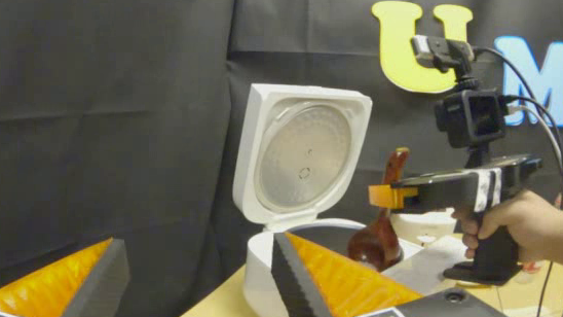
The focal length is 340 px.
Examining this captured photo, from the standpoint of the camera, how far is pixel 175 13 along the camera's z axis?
2.874 feet

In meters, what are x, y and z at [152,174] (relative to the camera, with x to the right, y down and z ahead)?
(-0.373, 0.062, 0.911)

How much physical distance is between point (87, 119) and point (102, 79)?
0.397 feet

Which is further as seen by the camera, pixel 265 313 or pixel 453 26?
pixel 453 26

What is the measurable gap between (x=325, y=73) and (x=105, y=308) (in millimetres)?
1045

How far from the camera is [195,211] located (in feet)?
3.655

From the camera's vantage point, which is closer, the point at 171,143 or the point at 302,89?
the point at 302,89

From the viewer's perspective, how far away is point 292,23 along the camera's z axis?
107.7 cm

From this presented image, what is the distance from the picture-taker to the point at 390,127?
101.5 centimetres

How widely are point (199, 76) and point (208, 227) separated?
0.624 metres

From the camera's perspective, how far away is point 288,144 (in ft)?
1.763

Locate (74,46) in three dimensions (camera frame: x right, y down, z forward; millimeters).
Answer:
(-465, -277, 593)

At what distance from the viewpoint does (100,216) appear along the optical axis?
76.2 cm

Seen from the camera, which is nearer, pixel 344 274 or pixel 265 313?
pixel 344 274

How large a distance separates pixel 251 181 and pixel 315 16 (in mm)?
815

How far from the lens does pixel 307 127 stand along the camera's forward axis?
1.785 ft

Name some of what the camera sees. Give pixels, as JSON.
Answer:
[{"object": "white rice cooker", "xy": [265, 273]}, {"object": "wooden spoon", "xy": [380, 227]}]

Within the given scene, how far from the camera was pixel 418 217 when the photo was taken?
659 mm
